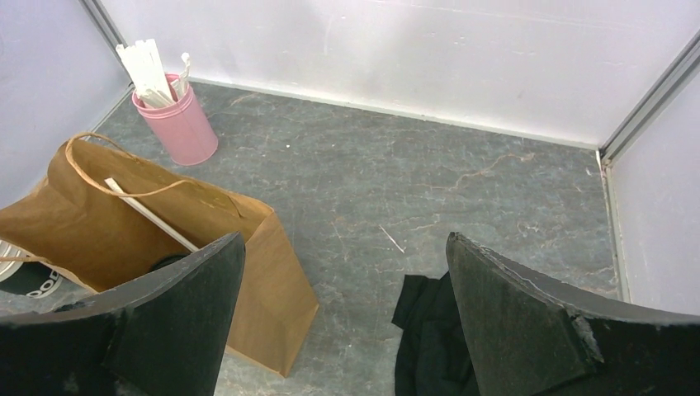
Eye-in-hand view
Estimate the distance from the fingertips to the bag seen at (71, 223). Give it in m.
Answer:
approximately 0.387 metres
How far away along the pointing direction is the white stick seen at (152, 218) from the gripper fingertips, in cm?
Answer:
approximately 19.5 centimetres
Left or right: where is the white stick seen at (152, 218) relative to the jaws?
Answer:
left
